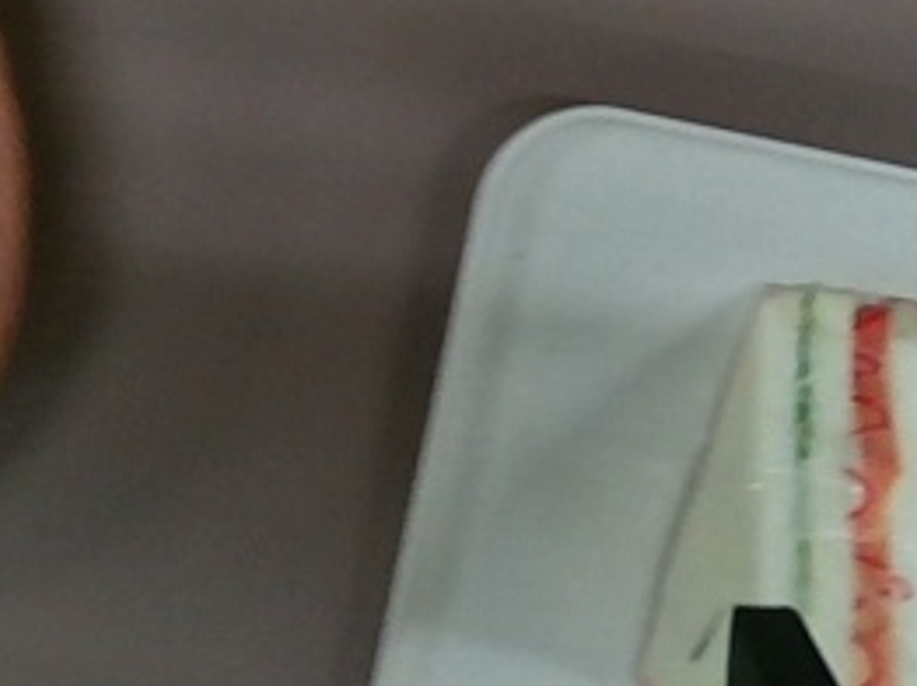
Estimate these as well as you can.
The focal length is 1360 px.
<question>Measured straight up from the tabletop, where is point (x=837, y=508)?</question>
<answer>about 5.3 centimetres</answer>
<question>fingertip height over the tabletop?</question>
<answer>about 24.5 centimetres</answer>
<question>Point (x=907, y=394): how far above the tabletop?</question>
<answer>about 2.5 centimetres</answer>
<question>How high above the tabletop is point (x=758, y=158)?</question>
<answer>about 0.0 centimetres</answer>
